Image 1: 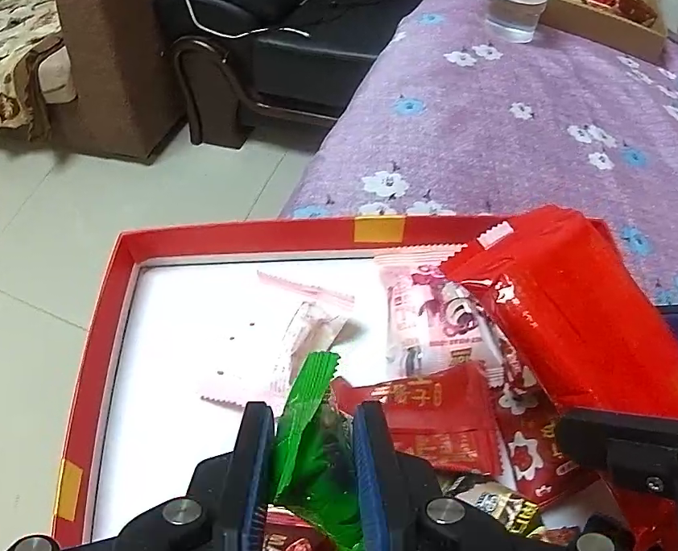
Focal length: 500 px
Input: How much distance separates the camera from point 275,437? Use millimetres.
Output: 107 millimetres
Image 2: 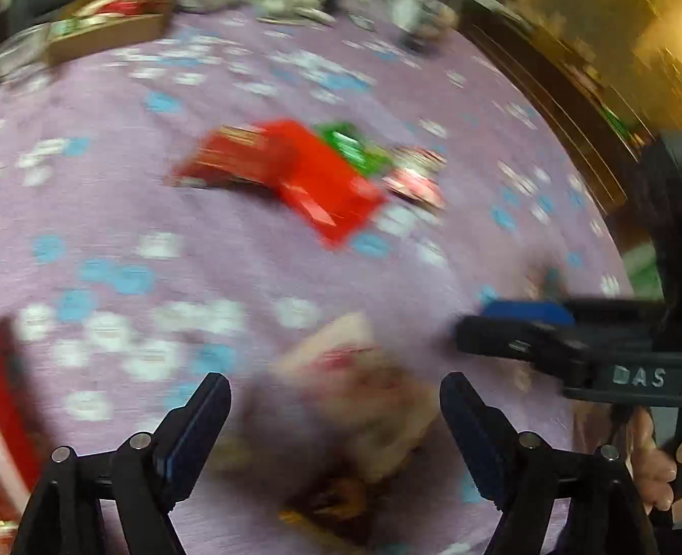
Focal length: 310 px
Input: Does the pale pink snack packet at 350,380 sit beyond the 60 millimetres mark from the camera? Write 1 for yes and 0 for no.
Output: 1
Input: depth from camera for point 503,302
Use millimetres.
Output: 176 millimetres
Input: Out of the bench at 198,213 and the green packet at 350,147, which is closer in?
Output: The bench
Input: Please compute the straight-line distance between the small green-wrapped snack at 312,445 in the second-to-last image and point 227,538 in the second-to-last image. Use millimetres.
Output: 36 millimetres
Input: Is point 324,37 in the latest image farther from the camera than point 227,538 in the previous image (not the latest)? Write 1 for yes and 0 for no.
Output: 1
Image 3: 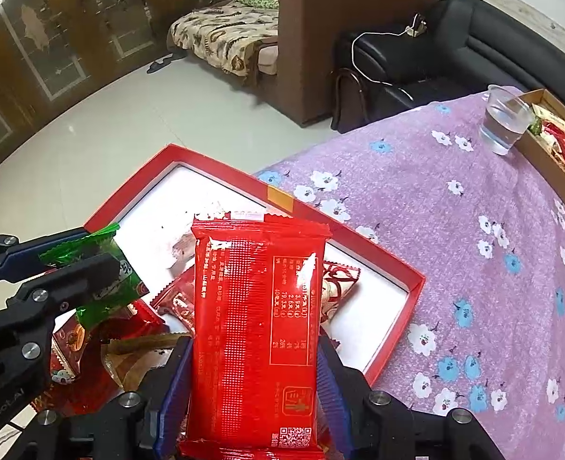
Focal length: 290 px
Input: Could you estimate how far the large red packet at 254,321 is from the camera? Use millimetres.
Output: 107 millimetres
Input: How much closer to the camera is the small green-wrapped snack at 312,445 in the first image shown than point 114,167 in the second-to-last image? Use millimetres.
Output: 60 millimetres
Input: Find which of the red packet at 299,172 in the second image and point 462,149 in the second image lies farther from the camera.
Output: Point 462,149 in the second image
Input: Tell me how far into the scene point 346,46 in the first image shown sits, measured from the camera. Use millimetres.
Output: 1056 millimetres
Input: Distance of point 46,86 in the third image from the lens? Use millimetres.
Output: 1703 millimetres
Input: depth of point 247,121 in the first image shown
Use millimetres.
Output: 1366 millimetres
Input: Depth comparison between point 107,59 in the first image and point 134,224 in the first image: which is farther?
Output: Point 134,224 in the first image
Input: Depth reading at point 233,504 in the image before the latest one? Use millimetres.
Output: 112 millimetres
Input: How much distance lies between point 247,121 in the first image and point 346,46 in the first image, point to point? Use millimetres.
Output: 426 millimetres
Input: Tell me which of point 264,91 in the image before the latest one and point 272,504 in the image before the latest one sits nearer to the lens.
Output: Point 272,504 in the image before the latest one
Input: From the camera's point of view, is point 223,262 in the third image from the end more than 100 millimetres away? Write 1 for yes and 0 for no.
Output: 1
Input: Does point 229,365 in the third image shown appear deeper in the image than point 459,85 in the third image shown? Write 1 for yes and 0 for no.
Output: 0
